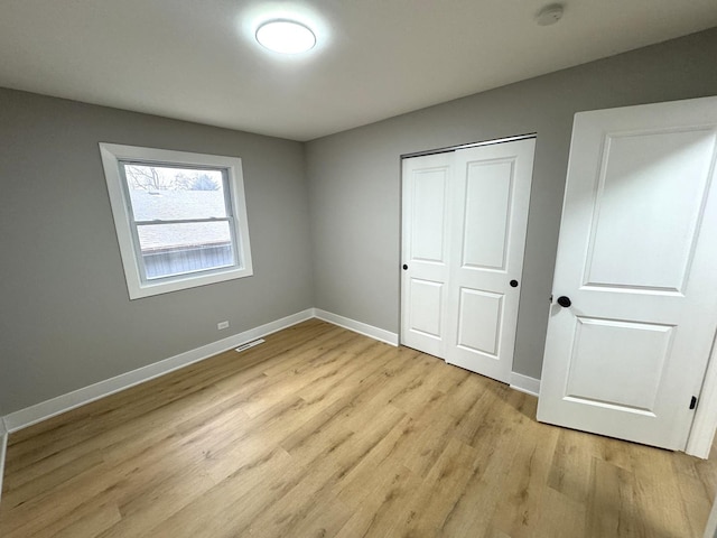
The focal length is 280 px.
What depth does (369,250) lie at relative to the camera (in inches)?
129

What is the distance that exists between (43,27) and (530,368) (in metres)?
3.61

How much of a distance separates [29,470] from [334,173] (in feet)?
11.3

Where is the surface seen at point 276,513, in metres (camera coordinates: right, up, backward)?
(-0.43, -1.27, -1.44)

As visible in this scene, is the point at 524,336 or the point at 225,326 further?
the point at 225,326

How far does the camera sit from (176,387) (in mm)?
2543

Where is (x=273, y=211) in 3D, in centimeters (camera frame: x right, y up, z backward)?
(-106, 72, -346)

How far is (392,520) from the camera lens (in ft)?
4.56

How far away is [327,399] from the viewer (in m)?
2.31

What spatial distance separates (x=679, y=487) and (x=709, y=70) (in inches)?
88.2

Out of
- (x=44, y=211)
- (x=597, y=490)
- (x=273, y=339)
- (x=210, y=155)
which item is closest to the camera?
(x=597, y=490)

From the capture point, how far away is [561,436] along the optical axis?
1889mm

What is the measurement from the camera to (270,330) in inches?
142

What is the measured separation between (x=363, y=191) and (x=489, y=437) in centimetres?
255

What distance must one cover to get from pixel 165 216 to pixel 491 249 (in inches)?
120

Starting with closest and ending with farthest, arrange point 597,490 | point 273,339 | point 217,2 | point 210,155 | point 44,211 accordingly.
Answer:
point 217,2, point 597,490, point 44,211, point 210,155, point 273,339

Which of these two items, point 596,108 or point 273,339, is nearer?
point 596,108

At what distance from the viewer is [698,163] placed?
1.43 metres

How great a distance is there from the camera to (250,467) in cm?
170

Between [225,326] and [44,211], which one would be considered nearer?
[44,211]

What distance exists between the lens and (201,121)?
8.88 ft

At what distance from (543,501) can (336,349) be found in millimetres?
2114

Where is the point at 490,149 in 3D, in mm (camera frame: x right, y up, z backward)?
(1058, 959, -2225)
